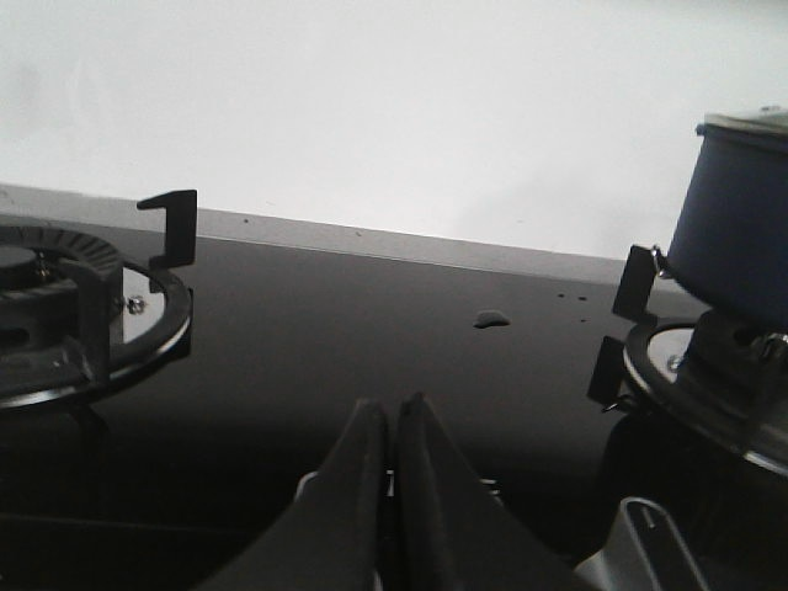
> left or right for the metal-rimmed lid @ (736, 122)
right
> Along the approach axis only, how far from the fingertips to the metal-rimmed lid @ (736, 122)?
Still 0.201 m.
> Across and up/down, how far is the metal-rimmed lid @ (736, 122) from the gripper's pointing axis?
The gripper should go 0.167 m right and 0.035 m up.
